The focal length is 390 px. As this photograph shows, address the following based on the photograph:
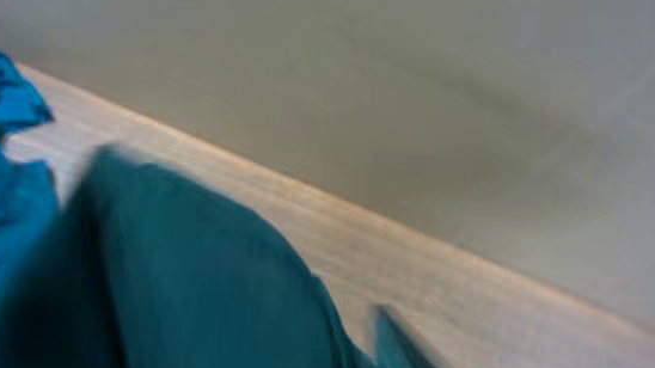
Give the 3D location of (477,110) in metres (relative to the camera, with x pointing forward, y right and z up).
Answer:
(0.320, 0.122, 0.060)

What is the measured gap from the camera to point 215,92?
0.385 m

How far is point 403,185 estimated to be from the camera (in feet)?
1.308

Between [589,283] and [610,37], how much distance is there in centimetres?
27.5

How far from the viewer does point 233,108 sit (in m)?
0.392

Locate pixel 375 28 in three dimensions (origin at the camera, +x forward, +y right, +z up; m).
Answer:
(0.297, 0.036, 0.119)

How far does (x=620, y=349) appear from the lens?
411 millimetres

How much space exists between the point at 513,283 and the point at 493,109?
0.214 metres

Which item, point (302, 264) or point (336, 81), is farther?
point (302, 264)

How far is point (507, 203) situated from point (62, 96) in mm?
486

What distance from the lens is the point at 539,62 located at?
0.924 ft

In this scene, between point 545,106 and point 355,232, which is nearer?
point 545,106

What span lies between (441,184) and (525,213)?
0.273 feet

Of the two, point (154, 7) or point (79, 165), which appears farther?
point (79, 165)

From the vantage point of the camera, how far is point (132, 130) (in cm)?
41.7

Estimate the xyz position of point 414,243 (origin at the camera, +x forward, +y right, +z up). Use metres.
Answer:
(0.426, 0.094, -0.064)

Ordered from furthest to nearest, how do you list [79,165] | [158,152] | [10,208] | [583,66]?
[158,152] → [79,165] → [10,208] → [583,66]

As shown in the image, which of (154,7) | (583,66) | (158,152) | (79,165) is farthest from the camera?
(158,152)

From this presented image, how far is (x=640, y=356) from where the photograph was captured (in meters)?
0.412

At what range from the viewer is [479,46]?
28.5cm

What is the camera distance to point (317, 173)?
0.423 metres

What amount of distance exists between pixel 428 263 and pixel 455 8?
0.250 m

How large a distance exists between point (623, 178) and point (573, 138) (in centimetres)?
5.9
